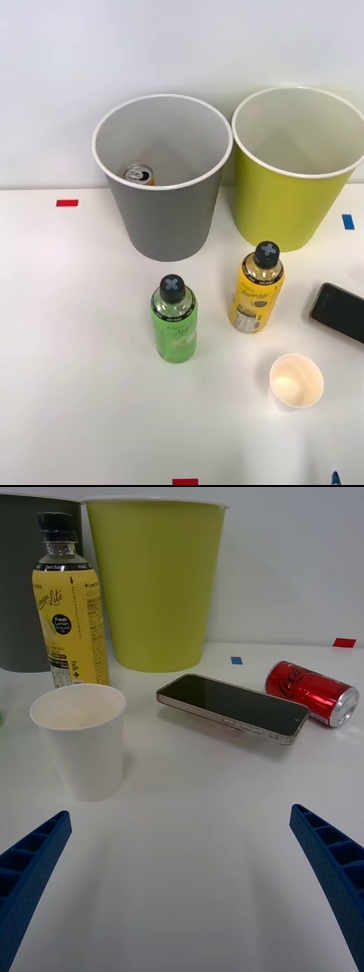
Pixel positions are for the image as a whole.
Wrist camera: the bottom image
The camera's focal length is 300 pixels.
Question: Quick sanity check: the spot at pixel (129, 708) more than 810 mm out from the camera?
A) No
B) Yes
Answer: A

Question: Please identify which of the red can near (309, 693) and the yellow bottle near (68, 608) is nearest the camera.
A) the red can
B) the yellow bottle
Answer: B

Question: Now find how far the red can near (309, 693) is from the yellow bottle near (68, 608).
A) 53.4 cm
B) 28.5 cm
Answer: B

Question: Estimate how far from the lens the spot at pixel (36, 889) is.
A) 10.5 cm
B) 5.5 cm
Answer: A

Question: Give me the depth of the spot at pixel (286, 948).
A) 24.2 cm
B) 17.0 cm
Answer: B

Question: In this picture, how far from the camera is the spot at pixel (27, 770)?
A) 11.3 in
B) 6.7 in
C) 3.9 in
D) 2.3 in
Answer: A

